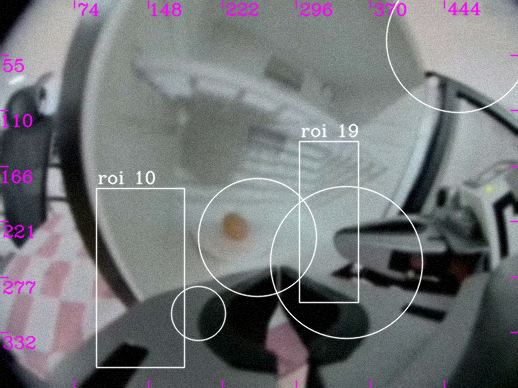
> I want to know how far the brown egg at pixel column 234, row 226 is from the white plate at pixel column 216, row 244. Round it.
4 centimeters
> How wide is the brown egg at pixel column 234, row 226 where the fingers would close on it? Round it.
5 centimeters
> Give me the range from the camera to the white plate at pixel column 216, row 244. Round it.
22 centimeters
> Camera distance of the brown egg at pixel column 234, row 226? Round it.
23 centimeters
